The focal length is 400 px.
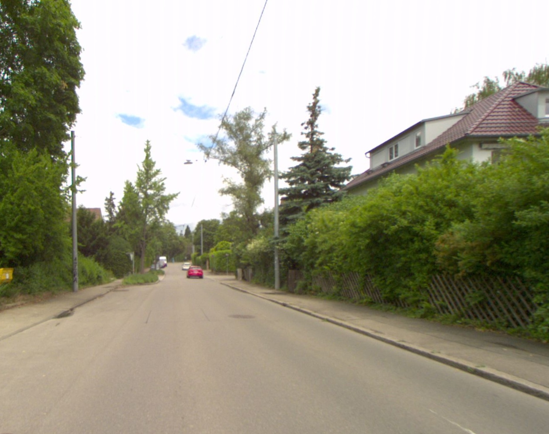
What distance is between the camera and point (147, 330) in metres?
9.63

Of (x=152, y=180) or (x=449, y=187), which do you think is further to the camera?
(x=152, y=180)

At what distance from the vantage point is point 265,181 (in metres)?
38.9

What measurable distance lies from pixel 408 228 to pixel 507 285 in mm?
2572

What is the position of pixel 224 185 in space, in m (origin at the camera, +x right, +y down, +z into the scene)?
(-5.20, -3.12, 39.85)

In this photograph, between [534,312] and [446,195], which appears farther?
[446,195]

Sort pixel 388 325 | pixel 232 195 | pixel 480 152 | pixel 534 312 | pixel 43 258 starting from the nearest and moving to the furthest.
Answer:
pixel 534 312 → pixel 388 325 → pixel 43 258 → pixel 480 152 → pixel 232 195

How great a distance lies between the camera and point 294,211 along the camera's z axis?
24481 mm

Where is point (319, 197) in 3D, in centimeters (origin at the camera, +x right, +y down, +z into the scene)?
(216, -100, 2453)

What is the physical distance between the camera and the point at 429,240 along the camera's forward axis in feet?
36.0

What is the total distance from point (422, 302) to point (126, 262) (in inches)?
1795

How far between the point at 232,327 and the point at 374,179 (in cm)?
2215

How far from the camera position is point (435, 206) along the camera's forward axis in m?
11.6

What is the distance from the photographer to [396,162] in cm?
2888

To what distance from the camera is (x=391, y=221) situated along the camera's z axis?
11715 mm

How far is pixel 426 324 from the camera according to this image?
10.9 metres

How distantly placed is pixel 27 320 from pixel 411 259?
11.1 metres

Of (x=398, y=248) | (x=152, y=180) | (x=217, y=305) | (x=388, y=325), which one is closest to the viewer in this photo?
(x=388, y=325)

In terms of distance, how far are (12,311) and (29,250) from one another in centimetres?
337

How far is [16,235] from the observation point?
1340 centimetres

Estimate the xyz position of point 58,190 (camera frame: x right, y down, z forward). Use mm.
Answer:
(-8567, -1191, 14560)

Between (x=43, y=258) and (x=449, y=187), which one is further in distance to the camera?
(x=43, y=258)

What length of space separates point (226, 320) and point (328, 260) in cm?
661
